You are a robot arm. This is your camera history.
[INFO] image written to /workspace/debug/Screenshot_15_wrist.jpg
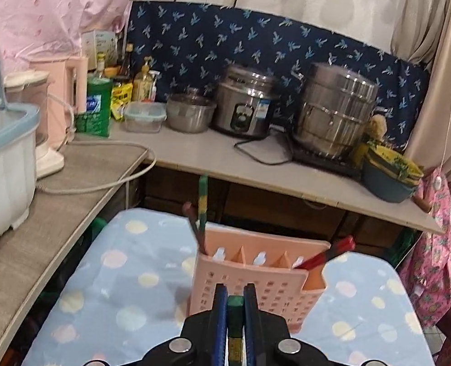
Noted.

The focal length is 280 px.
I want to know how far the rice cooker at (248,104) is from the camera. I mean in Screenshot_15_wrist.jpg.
38.9 in
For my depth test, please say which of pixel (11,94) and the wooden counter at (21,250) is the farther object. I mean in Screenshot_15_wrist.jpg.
Pixel (11,94)
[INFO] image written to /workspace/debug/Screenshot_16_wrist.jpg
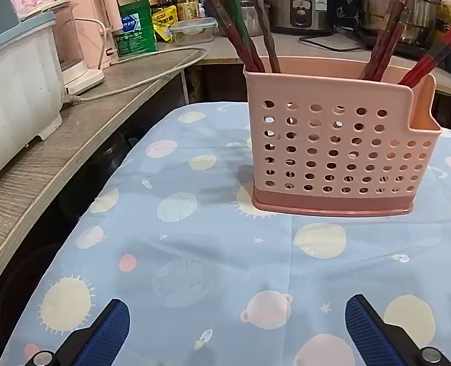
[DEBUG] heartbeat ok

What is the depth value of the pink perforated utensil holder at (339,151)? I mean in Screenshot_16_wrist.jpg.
9.1 in
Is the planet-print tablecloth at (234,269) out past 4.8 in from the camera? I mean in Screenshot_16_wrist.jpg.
Yes
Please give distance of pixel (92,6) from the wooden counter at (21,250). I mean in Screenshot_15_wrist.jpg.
37.5 in
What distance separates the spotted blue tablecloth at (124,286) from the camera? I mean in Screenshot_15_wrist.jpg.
16.3 in
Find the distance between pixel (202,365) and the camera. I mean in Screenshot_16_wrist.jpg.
6.9 in
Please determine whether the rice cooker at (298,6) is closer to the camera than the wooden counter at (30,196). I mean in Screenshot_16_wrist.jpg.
No
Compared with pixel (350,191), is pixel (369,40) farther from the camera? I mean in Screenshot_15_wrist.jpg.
Yes
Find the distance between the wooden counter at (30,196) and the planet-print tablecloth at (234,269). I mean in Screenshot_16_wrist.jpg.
9.5 in
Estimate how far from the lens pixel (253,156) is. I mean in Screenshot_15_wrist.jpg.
36.0 in
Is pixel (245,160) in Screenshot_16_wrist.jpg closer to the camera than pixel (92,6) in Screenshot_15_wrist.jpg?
Yes
